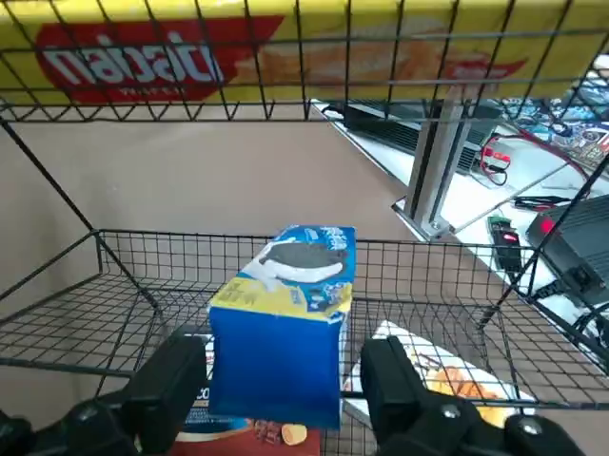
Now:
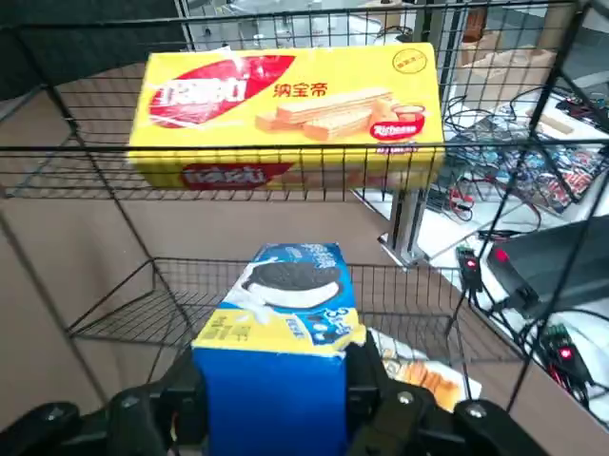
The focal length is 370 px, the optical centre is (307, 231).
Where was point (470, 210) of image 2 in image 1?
[504, 172]
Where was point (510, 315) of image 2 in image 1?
[560, 304]
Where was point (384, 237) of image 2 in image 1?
[401, 204]
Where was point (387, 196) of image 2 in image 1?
[402, 155]
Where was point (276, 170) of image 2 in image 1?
[242, 43]
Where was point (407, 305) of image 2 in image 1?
[429, 292]
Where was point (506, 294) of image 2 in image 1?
[556, 277]
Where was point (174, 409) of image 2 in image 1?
on the gripper
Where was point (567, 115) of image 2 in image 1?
out of view
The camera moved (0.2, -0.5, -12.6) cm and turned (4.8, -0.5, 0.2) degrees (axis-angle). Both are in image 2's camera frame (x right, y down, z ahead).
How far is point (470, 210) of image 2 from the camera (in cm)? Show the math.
Match in image 1: (504, 172)
Lens distortion: small
With the camera's turn undone = (504, 172) rotated by (-4.8, 0.5, -0.2) degrees = (506, 203)
Disparity in x = 506 - 470 = 36 px
Pixels from centre = 506 - 307 = 199 px
Depth = (focal length × move right - pixels from centre × move ahead) / disparity = (370 × 0.2 - 199 × (-12.6)) / 36 = (74 - (-2507.4)) / 36 = 2581.4 / 36 = 71.7 cm
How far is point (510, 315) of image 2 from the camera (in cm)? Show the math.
Match in image 1: (560, 304)
Lens distortion: small
With the camera's turn undone = (560, 304) rotated by (-4.8, 0.5, -0.2) degrees = (570, 336)
Disparity in x = 570 - 510 = 60 px
Pixels from centre = 570 - 307 = 263 px
Depth = (focal length × move right - pixels from centre × move ahead) / disparity = (370 × 0.2 - 263 × (-12.6)) / 60 = (74 - (-3313.8)) / 60 = 3387.8 / 60 = 56.5 cm
